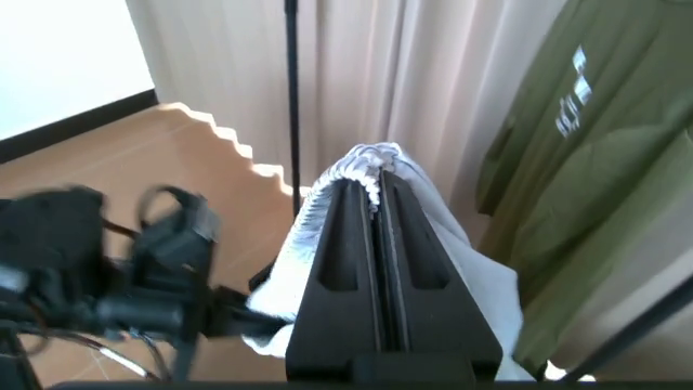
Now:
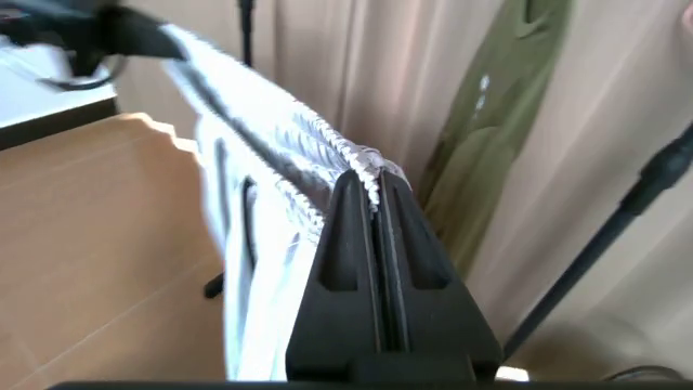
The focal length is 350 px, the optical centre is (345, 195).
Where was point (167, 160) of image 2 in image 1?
[208, 148]
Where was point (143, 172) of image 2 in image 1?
[185, 162]
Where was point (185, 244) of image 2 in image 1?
[230, 235]
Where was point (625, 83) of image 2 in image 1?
out of view
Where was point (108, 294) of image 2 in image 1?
hidden
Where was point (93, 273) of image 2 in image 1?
hidden
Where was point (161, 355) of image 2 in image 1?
[212, 350]
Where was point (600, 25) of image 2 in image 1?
out of view
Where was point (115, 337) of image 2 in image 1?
hidden
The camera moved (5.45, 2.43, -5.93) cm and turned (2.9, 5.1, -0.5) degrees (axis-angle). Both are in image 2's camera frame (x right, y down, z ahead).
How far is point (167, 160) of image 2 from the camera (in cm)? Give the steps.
Same point in image 1: (208, 148)
Lens distortion: small
Without the rotation = (208, 148) rotated by (-2.9, -5.1, 0.5) degrees = (172, 163)
Shift in x = 172 - 167 = 5 px, too small to triangulate
Depth by eye ≈ 155.5 cm
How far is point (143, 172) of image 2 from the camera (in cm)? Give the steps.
Same point in image 1: (185, 162)
Lens distortion: small
Without the rotation = (185, 162) rotated by (-2.9, -5.1, 0.5) degrees = (147, 177)
Shift in y = 177 - 172 = 5 px, too small to triangulate
Depth by eye ≈ 148.5 cm
